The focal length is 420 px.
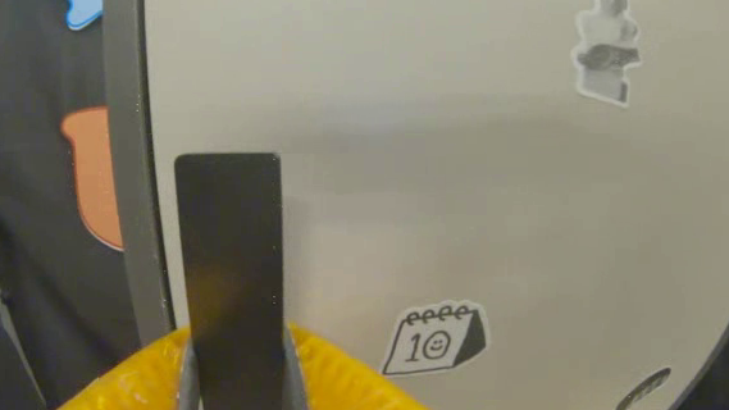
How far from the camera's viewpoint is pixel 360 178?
154 millimetres

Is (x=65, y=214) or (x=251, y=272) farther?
(x=65, y=214)

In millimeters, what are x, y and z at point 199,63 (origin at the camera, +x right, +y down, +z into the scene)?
(-58, -60, 137)

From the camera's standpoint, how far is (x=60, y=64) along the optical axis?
627 mm

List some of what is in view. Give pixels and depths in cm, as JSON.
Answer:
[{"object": "calendar sticker", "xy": [434, 338], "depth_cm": 17.7}, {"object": "shoe cabinet door", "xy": [465, 126], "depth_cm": 15.2}]

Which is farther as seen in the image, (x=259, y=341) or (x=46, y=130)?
(x=46, y=130)

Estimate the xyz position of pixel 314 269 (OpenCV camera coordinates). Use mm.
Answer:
(-18, 29, 161)

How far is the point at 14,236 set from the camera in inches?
27.37

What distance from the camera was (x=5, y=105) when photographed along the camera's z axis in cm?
63.1

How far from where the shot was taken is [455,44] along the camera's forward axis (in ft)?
0.472

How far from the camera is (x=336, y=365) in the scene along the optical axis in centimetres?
12.1

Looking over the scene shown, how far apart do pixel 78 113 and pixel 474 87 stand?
778mm

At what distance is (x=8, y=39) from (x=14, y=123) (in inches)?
9.16

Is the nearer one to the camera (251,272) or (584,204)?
(251,272)

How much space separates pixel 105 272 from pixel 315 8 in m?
0.816

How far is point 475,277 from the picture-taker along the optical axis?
0.170 m

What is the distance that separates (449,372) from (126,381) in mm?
143

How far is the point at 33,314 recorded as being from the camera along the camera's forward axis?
737 millimetres
